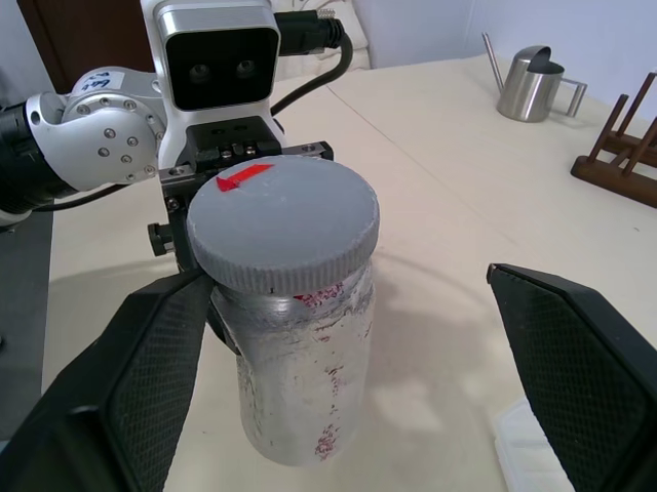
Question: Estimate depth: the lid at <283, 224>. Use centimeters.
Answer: That's 9.9 cm.

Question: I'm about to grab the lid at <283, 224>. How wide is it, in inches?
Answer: Something like 1.8 in.

